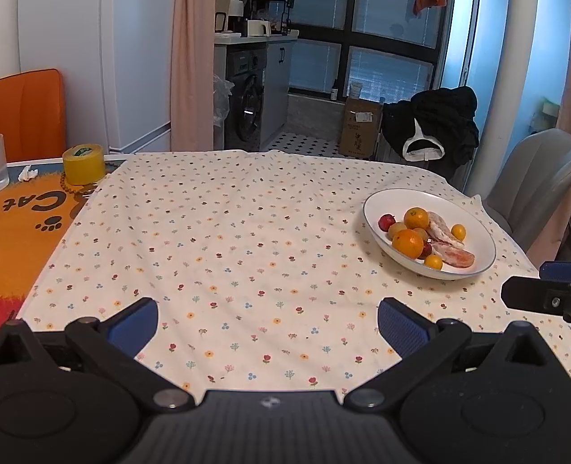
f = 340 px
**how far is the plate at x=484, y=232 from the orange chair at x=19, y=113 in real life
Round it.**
Estimated: 135 cm.

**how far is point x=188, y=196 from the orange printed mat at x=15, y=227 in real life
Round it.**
Estimated: 29 cm.

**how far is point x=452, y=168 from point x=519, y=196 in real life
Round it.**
Estimated: 32 cm.

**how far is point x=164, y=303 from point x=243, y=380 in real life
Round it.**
Estimated: 12 cm.

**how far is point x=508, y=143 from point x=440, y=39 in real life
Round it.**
Estimated: 164 cm.

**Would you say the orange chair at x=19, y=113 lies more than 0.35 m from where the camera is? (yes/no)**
Yes.

